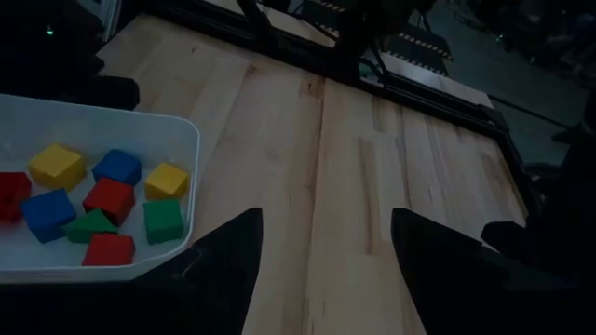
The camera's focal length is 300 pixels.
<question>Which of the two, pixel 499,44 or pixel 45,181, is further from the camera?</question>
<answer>pixel 499,44</answer>
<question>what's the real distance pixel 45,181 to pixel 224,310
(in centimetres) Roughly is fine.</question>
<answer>30 cm</answer>
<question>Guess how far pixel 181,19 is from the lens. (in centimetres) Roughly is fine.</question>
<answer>51 cm</answer>
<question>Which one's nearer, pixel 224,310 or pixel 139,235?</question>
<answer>pixel 224,310</answer>
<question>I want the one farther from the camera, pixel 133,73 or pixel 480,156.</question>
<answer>pixel 480,156</answer>
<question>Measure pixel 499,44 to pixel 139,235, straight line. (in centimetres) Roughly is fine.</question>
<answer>490 cm</answer>
